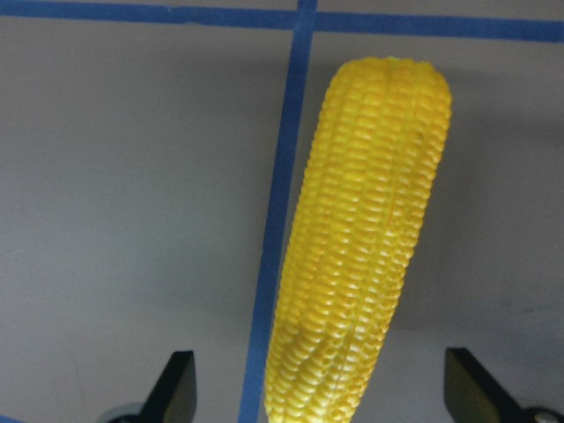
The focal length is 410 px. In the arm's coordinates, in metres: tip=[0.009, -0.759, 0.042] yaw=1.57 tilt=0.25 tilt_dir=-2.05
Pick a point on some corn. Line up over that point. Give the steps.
Corn: pixel (379, 143)
Spot straight below the gripper: (316, 358)
Gap right in the picture ≈ 0.026 m
Gap up in the picture ≈ 0.084 m
Picture right, in the arm's axes = (cos(yaw), sin(yaw)) = (cos(1.57), sin(1.57)) = (0.001, 1.000)
Picture up, in the arm's axes = (-sin(yaw), cos(yaw)) = (-1.000, 0.001)
Move = gap right × picture right + gap up × picture up = 0.026 × (0.001, 1.000) + 0.084 × (-1.000, 0.001) = (-0.084, 0.026) m
Target = tip + move = (0.009, -0.759) + (-0.084, 0.026) = (-0.075, -0.733) m
Length of the move = √((-0.084)² + 0.026²) = 0.088 m
Lined up before moving (within 0.02 m)? 0.088 ≥ 0.02, so no
